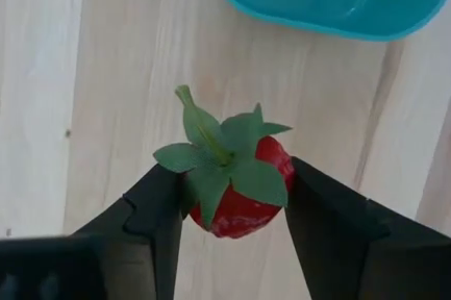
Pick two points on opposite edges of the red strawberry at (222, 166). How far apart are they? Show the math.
Physical size ≈ 3.2 cm
Edges: (207, 230), (236, 114)
Size in the image = √((236 − 207)² + (230 − 114)²) = 120 px
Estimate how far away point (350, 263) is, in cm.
6.5
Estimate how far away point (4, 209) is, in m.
0.220
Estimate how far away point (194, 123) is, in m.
0.093
